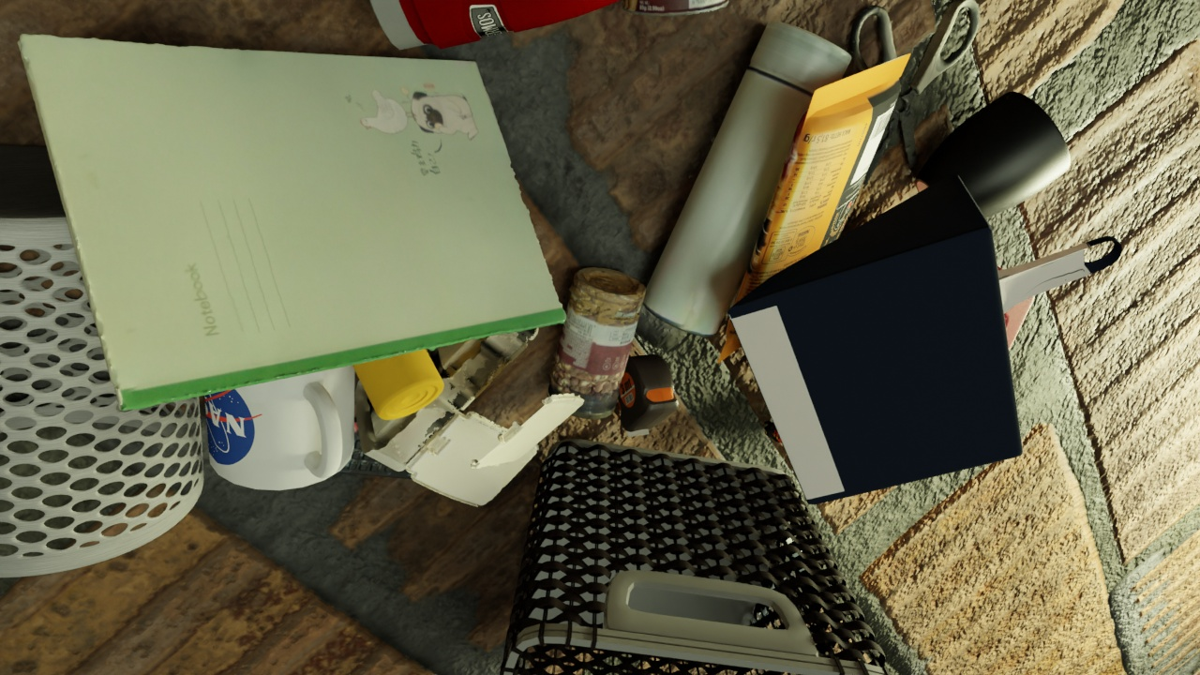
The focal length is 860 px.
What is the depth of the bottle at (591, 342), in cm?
66.3
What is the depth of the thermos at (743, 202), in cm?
64.5
